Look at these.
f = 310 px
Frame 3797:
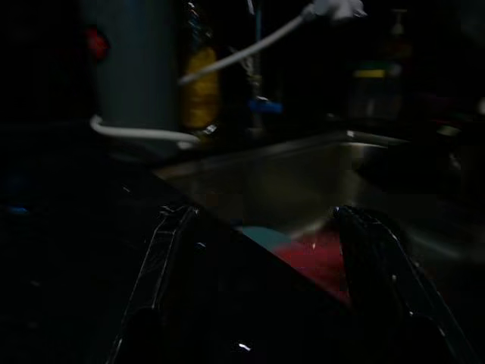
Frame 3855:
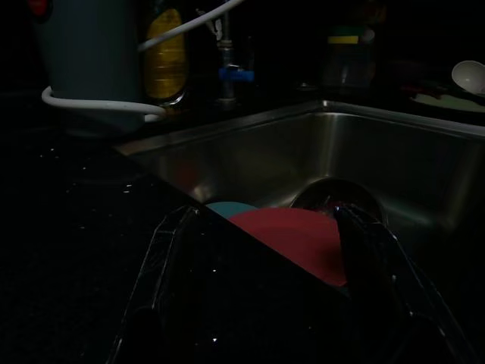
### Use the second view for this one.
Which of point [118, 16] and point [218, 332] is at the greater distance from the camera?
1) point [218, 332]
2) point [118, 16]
2)

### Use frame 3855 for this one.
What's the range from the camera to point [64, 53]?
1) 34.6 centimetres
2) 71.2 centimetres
1)

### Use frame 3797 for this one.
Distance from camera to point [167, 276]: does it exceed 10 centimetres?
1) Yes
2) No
2)

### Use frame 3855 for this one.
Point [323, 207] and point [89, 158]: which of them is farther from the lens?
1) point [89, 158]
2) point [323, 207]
2)

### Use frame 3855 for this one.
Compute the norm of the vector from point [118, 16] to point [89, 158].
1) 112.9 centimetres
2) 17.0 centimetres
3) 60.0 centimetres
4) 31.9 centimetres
2)

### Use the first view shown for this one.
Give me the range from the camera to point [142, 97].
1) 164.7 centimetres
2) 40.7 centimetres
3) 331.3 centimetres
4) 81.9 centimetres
2)

